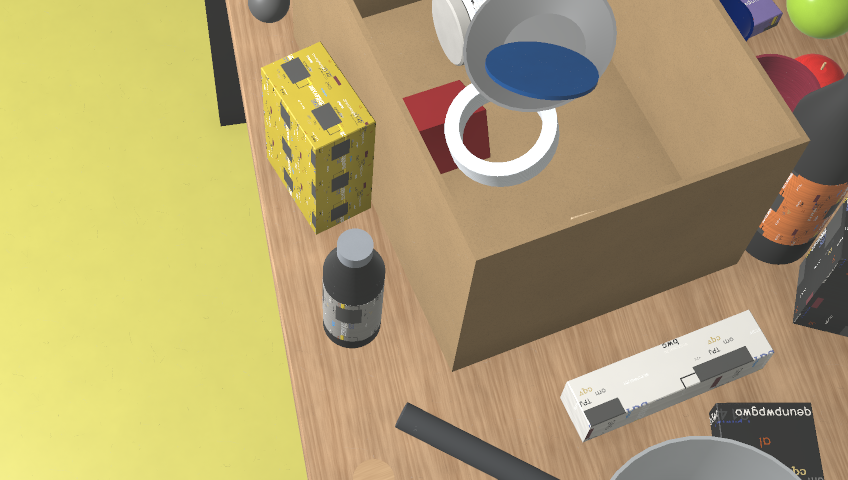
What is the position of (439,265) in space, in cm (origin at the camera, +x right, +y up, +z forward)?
(1.3, -2.1, 112.4)

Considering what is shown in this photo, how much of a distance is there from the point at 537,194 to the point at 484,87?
0.476ft

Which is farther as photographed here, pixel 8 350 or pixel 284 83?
pixel 8 350

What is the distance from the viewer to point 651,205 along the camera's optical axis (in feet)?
3.498

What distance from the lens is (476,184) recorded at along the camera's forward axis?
1.301 m

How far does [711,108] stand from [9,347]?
51.60 inches

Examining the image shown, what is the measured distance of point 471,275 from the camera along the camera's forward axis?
1041mm

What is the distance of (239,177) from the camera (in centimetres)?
228.2

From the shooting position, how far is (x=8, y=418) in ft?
6.739

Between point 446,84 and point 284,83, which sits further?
point 446,84

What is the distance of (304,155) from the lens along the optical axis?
1172 millimetres

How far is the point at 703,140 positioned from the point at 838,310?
0.198 m

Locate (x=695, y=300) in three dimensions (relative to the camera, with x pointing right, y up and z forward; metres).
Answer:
(0.256, -0.057, 1.260)

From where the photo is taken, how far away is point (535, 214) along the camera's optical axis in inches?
50.75

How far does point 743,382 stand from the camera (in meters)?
1.223

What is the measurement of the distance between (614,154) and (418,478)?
0.388 metres

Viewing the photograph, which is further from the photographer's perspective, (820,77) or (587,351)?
(820,77)
